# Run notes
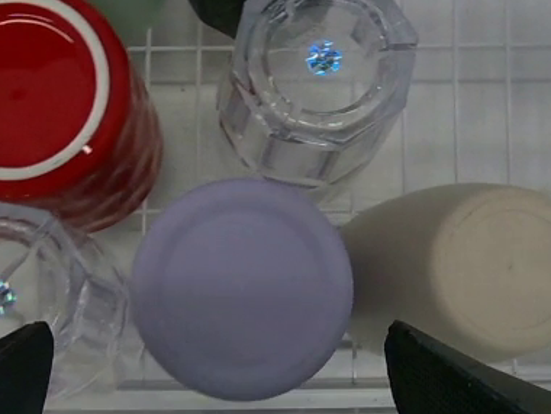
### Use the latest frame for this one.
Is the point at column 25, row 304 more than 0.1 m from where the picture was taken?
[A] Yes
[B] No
A

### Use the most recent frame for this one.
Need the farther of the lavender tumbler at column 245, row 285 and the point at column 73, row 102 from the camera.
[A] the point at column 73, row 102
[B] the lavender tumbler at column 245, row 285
A

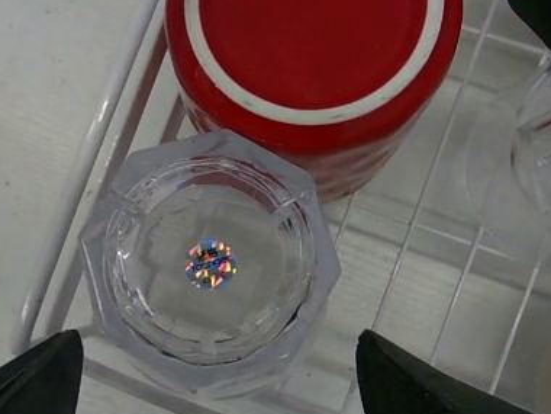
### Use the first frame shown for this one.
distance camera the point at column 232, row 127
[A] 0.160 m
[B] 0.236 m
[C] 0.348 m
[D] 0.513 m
B

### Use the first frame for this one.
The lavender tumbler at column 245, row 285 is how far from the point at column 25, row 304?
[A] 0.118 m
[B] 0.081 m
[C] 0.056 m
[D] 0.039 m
B

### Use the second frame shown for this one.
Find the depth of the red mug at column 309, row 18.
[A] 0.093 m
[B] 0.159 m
B

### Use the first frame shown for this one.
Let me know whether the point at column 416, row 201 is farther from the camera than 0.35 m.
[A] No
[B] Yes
A

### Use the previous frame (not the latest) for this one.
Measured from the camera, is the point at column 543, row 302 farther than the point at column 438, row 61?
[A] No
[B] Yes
A

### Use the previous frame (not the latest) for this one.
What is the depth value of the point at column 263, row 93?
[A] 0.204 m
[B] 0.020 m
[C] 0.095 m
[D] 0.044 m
A

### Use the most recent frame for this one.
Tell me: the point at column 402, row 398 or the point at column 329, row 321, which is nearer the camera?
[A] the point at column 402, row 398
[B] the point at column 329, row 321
A

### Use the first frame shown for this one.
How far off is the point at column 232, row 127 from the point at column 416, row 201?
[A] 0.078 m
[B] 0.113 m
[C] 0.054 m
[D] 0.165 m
A

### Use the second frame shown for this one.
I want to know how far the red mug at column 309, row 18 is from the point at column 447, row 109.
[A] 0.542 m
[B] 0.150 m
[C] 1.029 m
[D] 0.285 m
B

